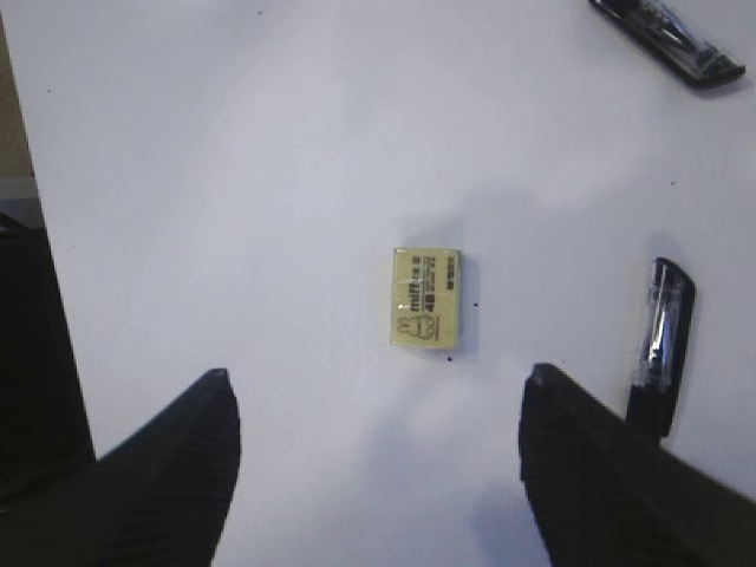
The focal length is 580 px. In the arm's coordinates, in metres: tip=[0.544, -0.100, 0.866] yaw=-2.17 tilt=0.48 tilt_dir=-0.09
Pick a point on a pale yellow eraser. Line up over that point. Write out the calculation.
Pale yellow eraser: pixel (428, 300)
Where the gripper would land: (422, 338)
Error right in the picture ~ 0.002 m
Error up in the picture ~ 0.012 m
Picture right, in the arm's axes = (cos(yaw), sin(yaw)) = (cos(-2.17), sin(-2.17)) = (-0.564, -0.826)
Picture up, in the arm's axes = (-sin(yaw), cos(yaw)) = (0.826, -0.564)
Move = error right * picture right + error up * picture up = 0.002 * (-0.564, -0.826) + 0.012 * (0.826, -0.564) = (0.009, -0.008) m
New position = tip + move = (0.544, -0.100) + (0.009, -0.008) = (0.553, -0.108) m
Distance to move = sqrt(0.009**2 + (-0.008)**2) = 0.012 m
Lined up to begin with (within 0.02 m)? 0.012 < 0.02, so yes
